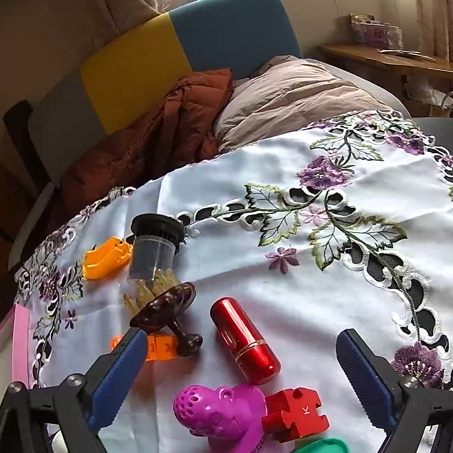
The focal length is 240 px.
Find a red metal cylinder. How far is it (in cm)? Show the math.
Pixel: (244, 339)
Edge pixels: (229, 350), (258, 330)
Size in pixels = sqrt((258 - 229)**2 + (350 - 330)**2) = 35 px
True size ~ 2.5 cm
Distance = focal length * true size / size in pixels = 240 * 2.5 / 35 = 17.1 cm
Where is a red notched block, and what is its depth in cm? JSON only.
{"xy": [296, 413], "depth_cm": 11.2}
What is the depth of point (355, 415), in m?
0.124
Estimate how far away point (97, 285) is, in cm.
25.9
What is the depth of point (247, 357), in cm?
15.2
